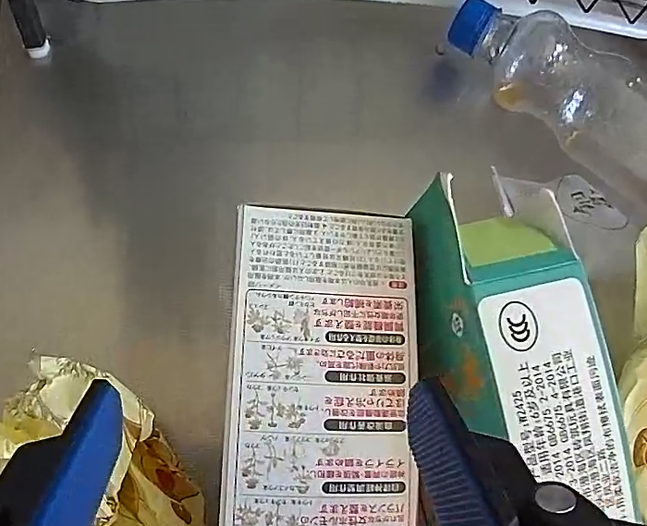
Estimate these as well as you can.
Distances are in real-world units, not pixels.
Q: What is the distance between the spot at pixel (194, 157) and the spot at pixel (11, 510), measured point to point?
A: Close to 0.201m.
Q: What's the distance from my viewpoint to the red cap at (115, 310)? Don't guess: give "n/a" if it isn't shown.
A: n/a
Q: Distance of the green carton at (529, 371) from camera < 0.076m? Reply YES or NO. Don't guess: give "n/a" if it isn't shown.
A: NO.
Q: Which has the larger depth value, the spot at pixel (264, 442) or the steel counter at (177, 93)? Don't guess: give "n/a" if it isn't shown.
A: The steel counter at (177, 93).
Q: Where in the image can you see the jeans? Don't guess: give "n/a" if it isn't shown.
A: n/a
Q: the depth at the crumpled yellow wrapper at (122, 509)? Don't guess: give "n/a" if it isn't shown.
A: Close to 0.166m.
